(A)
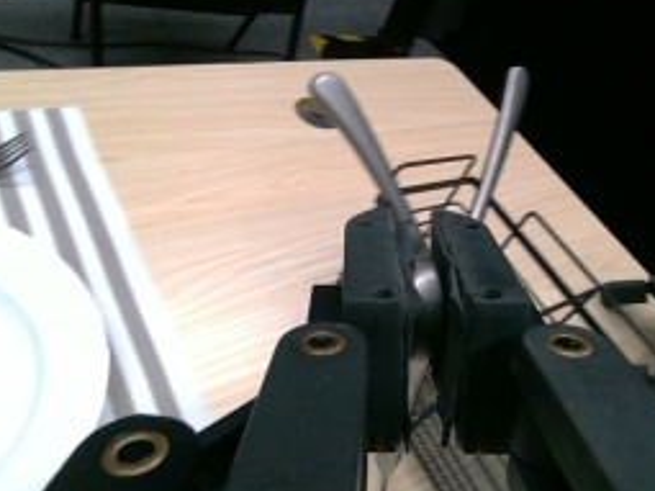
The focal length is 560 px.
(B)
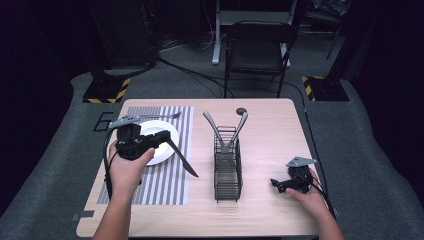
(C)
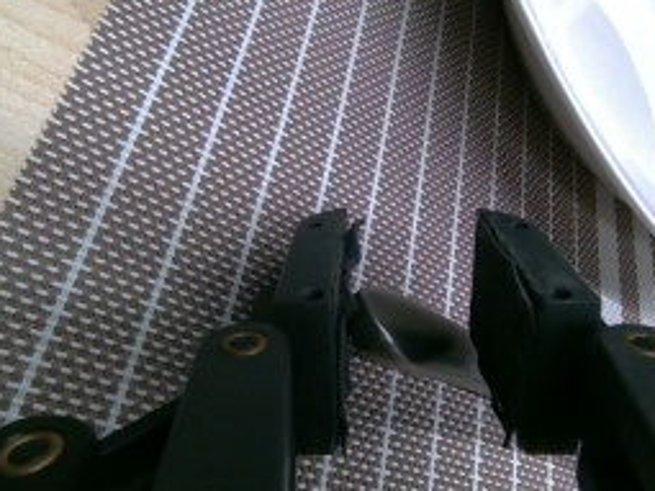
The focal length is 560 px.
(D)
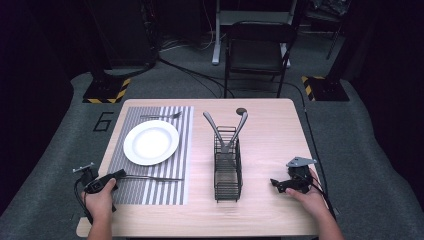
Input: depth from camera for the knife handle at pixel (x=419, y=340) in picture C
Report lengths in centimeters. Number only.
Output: 9.0
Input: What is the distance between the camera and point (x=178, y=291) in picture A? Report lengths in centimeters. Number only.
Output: 38.6
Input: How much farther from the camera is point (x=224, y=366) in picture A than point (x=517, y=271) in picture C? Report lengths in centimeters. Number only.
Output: 28.1
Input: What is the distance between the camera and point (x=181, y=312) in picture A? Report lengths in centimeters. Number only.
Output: 37.6
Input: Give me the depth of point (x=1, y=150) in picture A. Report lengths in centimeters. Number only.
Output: 40.1
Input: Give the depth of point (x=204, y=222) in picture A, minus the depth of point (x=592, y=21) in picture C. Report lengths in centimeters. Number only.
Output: 21.6
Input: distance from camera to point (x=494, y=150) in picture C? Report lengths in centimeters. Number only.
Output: 15.8
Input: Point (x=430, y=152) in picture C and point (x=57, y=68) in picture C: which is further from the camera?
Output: point (x=430, y=152) in picture C
